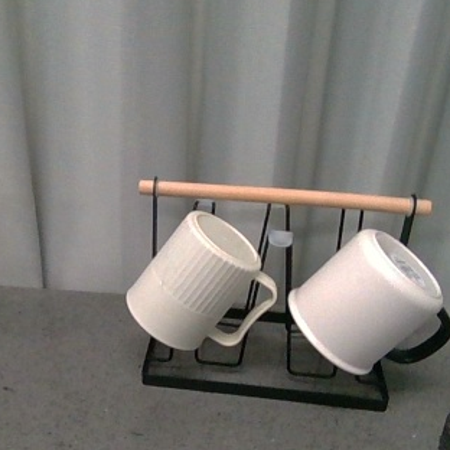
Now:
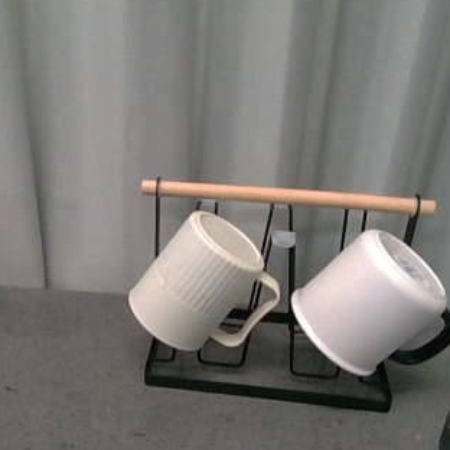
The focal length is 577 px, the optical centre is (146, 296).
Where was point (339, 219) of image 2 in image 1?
[336, 219]
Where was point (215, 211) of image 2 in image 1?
[212, 211]
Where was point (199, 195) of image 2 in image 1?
[197, 195]
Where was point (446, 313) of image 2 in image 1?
[442, 312]
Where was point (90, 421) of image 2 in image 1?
[87, 421]
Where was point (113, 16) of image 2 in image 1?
[110, 17]
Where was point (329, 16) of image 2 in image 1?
[326, 16]
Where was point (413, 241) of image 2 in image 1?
[409, 240]
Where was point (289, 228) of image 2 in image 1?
[286, 228]
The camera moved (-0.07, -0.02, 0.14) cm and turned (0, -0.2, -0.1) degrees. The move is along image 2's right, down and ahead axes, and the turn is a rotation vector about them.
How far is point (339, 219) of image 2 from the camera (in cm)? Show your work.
Same point in image 1: (336, 219)
Lens distortion: small
With the camera's turn undone = (336, 219) rotated by (0, 0.2, 0.1) degrees = (338, 219)
Parallax in x = 338 - 339 = -1 px, too small to triangulate
Depth by eye: about 55.4 cm
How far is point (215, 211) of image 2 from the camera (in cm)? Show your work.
Same point in image 1: (212, 211)
Lens distortion: small
With the camera's turn undone = (212, 211) rotated by (0, 0.2, 0.1) degrees = (214, 211)
Parallax in x = 214 - 215 = -1 px, too small to triangulate
Depth by eye: about 53.8 cm
